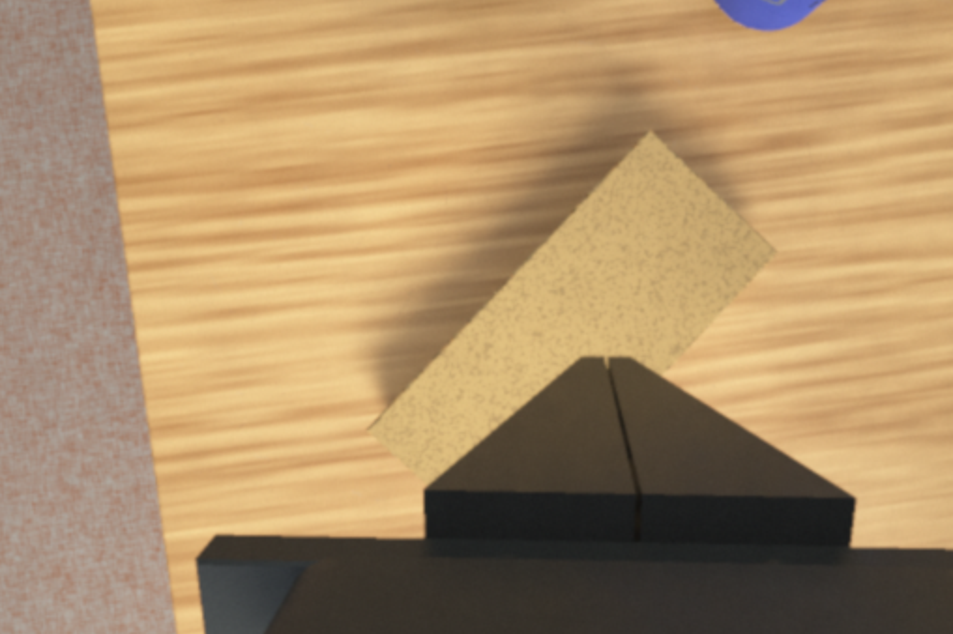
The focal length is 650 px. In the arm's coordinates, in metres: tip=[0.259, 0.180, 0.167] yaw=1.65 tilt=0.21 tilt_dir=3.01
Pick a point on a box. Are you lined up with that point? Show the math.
Box: at (583, 300)
Going straight down, the gripper lands at: (581, 333)
Gap right in the image ≈ 0.000 m
Gap up in the image ≈ 0.013 m
Image right, in the arm's axes = (cos(yaw), sin(yaw)) = (cos(1.65), sin(1.65)) = (-0.079, 0.997)
Image up, in the arm's axes = (-sin(yaw), cos(yaw)) = (-0.997, -0.079)
Move = gap right · image right + gap up · image up = 0.000 · (-0.079, 0.997) + 0.013 · (-0.997, -0.079) = (-0.013, -0.001) m
Target = tip + move = (0.259, 0.180) + (-0.013, -0.001) = (0.246, 0.179) m
Length of the move = √((-0.013)² + (-0.001)²) = 0.013 m
Lined up (within 0.02 m)? 0.013 < 0.02, so yes
